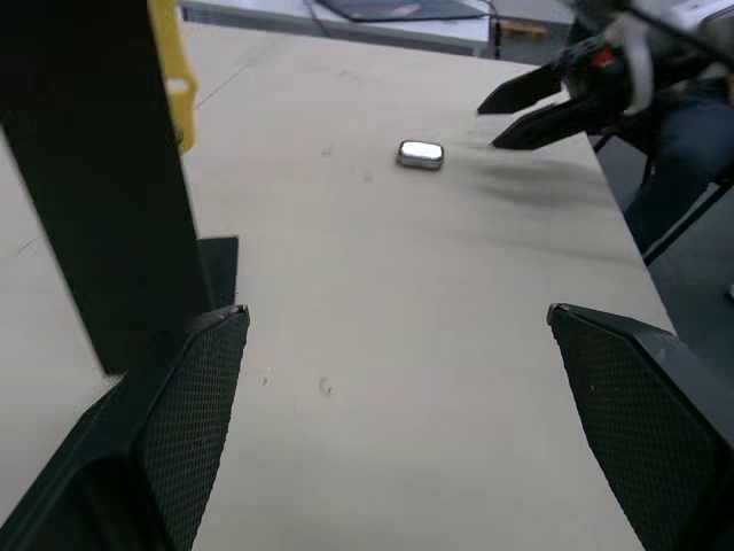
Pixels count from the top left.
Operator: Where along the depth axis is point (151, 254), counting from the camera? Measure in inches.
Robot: 6.1 inches
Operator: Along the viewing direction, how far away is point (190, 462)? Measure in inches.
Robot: 2.8 inches
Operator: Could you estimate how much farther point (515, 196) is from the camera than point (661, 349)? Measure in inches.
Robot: 11.6 inches
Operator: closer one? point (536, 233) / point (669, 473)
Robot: Point (669, 473)
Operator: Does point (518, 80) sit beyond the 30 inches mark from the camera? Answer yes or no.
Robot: No
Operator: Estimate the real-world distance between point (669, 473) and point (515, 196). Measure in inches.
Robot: 12.8 inches
